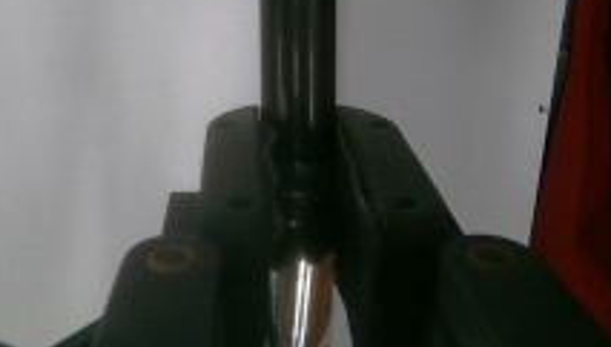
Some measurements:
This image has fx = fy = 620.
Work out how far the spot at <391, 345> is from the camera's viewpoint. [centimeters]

Approximately 7.6 cm.

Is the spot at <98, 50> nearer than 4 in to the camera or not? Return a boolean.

False

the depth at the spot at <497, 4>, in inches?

Approximately 6.7 in.

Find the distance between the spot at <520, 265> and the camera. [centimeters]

Approximately 6.8 cm.

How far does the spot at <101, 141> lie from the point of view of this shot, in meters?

Approximately 0.151 m.

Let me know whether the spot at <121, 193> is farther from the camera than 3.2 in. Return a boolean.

True

